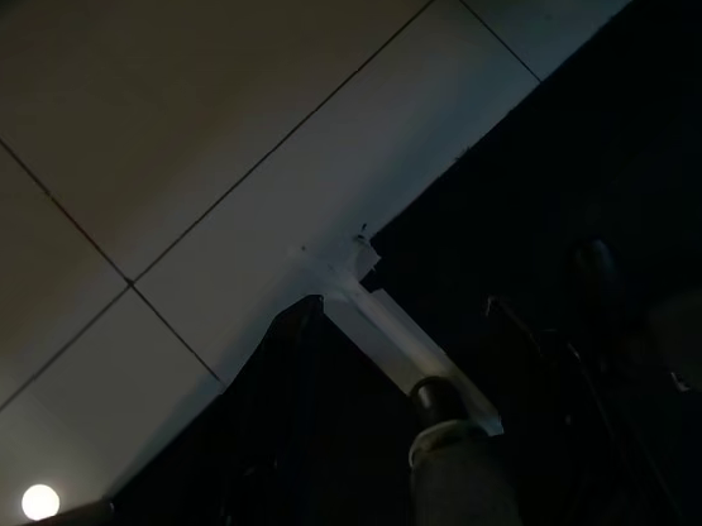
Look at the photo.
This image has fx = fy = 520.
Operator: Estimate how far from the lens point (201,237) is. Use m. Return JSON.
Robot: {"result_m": 0.717}
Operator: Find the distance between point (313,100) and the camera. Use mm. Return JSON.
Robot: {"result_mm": 724}
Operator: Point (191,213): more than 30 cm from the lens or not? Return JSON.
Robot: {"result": true}
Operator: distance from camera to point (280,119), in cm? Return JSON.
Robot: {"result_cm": 72.6}
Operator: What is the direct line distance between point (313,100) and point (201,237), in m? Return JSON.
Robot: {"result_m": 0.246}
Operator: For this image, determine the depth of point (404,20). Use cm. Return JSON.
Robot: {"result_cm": 72.4}
